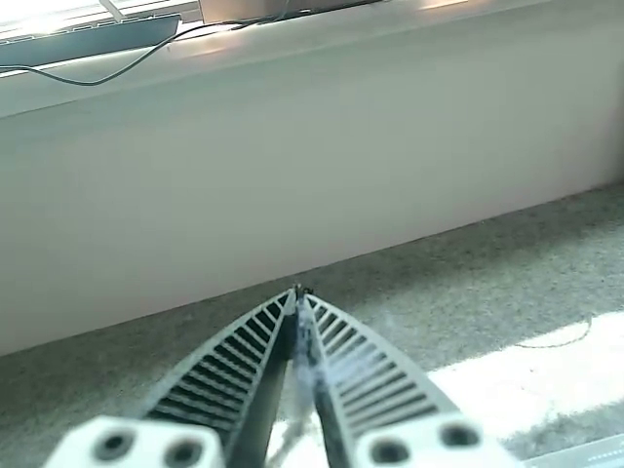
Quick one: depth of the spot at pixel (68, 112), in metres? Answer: Maybe 0.399 metres.
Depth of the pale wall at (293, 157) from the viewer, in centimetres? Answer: Roughly 47.1 centimetres from the viewpoint.
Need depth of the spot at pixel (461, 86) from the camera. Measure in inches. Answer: Close to 19.2 inches.
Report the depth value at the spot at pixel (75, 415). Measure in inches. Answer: It's about 15.5 inches away.
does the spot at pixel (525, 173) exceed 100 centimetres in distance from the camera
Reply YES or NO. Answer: NO.
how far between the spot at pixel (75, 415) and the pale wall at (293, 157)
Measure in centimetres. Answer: Just about 32.0 centimetres.
